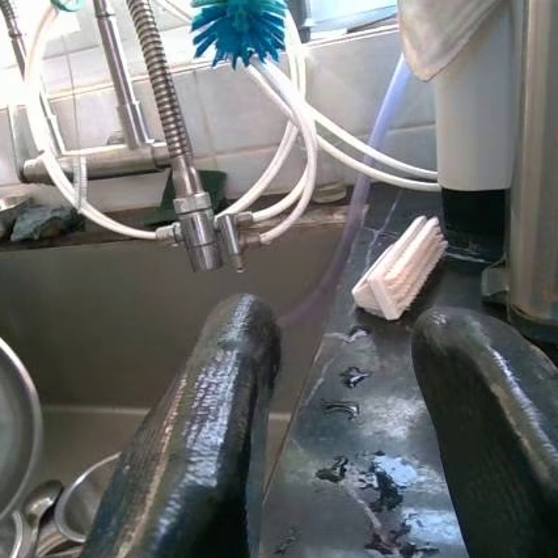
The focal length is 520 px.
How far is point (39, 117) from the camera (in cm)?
49.1
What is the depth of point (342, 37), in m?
0.43
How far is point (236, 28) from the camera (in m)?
0.30
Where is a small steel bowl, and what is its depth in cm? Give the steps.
Location: (77, 504)
Opposite edges: (65, 536), (95, 463)
Size in pixels = sqrt((95 - 65)^2 + (536 - 463)^2) = 79 px
Real size ≈ 7.6 cm
Distance = focal length * real size / size in pixels = 520 * 7.6 / 79 = 50.0 cm
